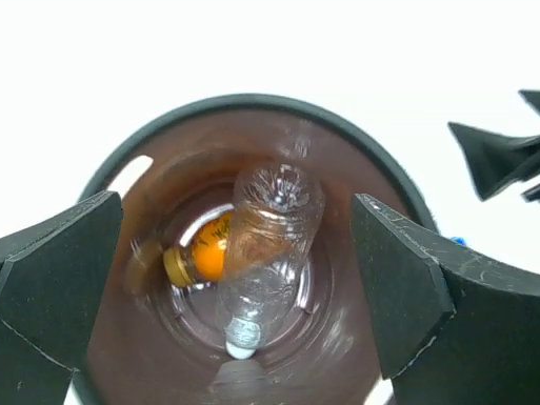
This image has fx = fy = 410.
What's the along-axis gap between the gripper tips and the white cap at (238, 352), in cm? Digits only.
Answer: 2.2
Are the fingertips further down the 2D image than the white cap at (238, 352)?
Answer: no
